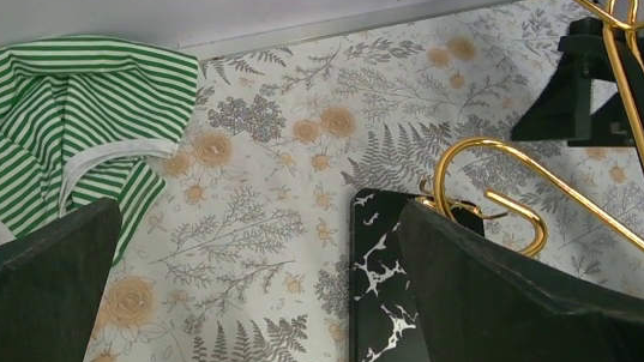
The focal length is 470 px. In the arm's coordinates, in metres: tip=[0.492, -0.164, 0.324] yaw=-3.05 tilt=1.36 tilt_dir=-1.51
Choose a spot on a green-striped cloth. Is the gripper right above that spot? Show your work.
Green-striped cloth: pixel (24, 115)
Where the gripper would land: (202, 329)
Gap right in the image ≈ -0.186 m
Gap up in the image ≈ 0.190 m
Image right, in the arm's axes = (cos(yaw), sin(yaw)) = (cos(-3.05), sin(-3.05)) = (-0.996, -0.091)
Image up, in the arm's axes = (-sin(yaw), cos(yaw)) = (0.091, -0.996)
Move = gap right × image right + gap up × image up = -0.186 × (-0.996, -0.091) + 0.190 × (0.091, -0.996) = (0.203, -0.172) m
Target = tip + move = (0.492, -0.164) + (0.203, -0.172) = (0.695, -0.336) m
Length of the move = √(0.203² + (-0.172)²) = 0.266 m
Lined up (within 0.02 m)? 0.266 ≥ 0.02, so no
